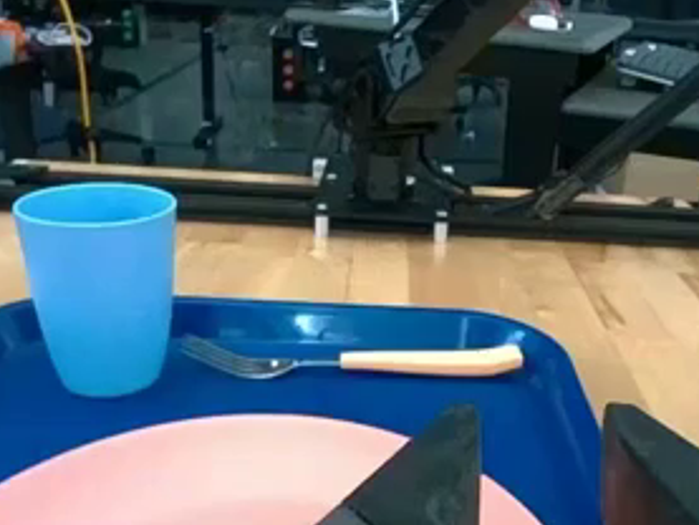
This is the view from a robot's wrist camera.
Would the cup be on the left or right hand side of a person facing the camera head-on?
right

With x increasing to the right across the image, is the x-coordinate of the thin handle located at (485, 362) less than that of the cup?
no

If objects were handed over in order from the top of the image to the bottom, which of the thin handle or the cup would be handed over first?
the cup

